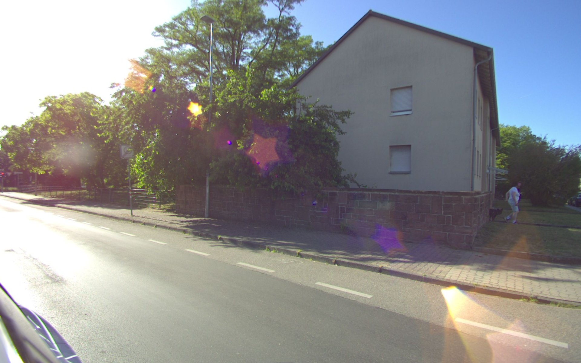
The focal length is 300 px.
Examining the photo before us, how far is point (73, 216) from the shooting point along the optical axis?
15.3 metres

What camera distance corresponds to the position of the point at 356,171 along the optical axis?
15975mm

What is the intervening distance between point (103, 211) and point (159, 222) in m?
7.09

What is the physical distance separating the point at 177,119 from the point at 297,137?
5851mm

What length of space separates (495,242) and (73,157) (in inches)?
1180

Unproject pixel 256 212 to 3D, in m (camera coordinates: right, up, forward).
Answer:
(-1.13, -1.20, 11.59)

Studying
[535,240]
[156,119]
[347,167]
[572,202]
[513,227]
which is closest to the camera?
[535,240]

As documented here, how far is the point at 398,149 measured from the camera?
49.1 feet

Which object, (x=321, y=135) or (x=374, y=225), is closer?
(x=374, y=225)

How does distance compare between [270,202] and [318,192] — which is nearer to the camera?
[318,192]

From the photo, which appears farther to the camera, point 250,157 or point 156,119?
point 156,119

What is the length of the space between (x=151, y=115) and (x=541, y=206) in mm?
25749

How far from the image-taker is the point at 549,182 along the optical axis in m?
20.2

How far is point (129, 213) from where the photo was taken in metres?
15.9

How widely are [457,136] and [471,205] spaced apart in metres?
7.56

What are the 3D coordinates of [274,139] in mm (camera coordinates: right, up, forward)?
(-409, 1450, 10926)

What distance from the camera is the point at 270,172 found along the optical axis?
1054cm

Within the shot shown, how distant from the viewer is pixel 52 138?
102 ft

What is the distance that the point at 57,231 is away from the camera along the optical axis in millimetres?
9977

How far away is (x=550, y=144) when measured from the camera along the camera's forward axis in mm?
20643

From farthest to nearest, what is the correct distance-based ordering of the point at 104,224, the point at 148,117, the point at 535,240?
the point at 148,117 → the point at 104,224 → the point at 535,240

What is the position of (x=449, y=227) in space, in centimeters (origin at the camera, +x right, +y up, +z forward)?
(392, -109, 722)

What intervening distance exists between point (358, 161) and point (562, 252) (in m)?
10.2
